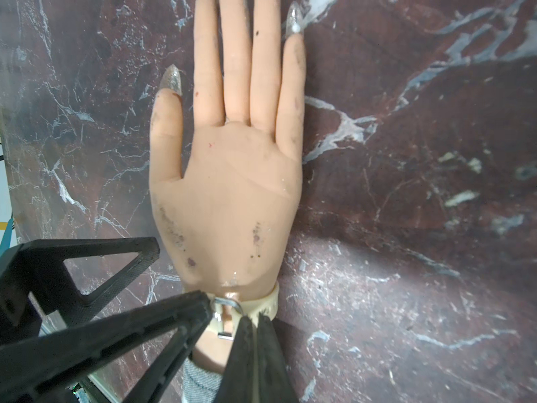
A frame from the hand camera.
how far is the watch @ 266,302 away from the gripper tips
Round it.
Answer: about 3 cm
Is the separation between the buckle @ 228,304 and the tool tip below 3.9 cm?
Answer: yes
